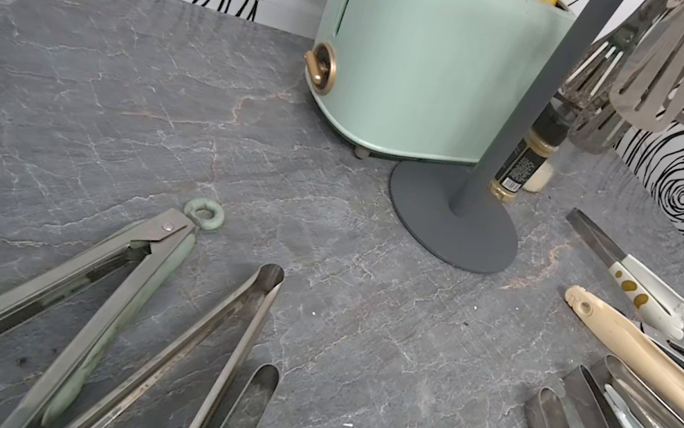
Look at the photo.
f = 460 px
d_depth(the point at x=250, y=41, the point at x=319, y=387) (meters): 0.227
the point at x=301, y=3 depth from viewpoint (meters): 0.569
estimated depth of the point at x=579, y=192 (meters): 0.574
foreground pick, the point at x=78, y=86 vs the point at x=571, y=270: point at x=78, y=86
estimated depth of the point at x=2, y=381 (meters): 0.230
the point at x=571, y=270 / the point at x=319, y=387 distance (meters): 0.311
